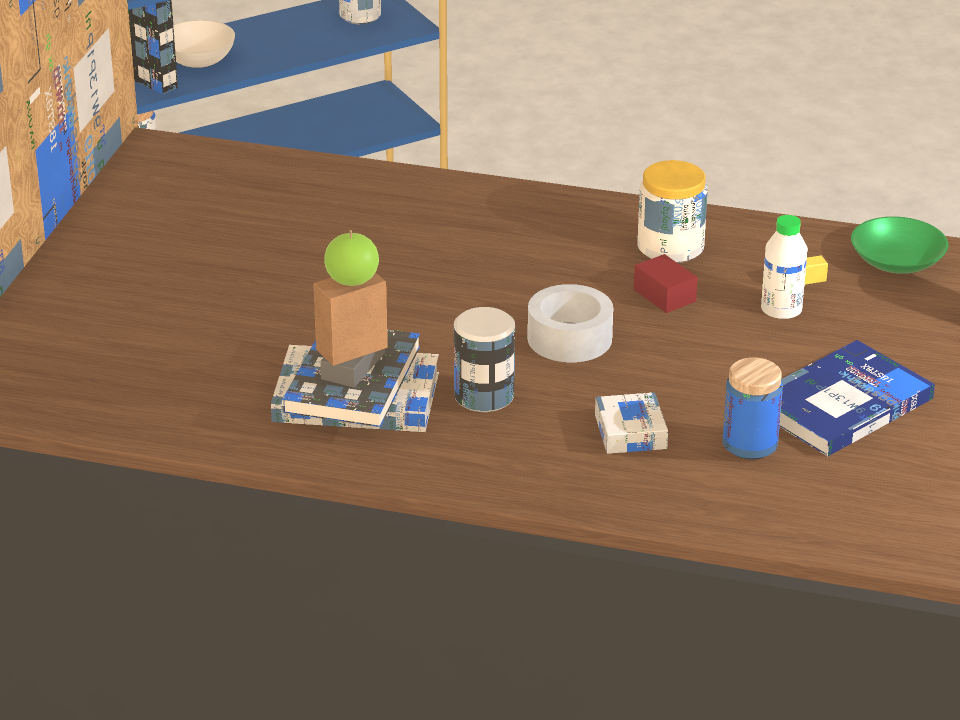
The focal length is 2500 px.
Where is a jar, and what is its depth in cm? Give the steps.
Location: (672, 210)
Edge pixels: (669, 256), (675, 160)
Size in pixels = sqrt((675 - 669)^2 + (256 - 160)^2) = 96 px
Physical size: about 12.8 cm
Depth = focal length * physical size / size in pixels = 2500 * 12.8 / 96 = 333.3 cm
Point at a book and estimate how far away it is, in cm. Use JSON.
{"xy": [357, 399], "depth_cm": 298.2}
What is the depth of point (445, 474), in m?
2.94
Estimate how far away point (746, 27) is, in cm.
543.4
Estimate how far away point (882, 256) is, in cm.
333.7
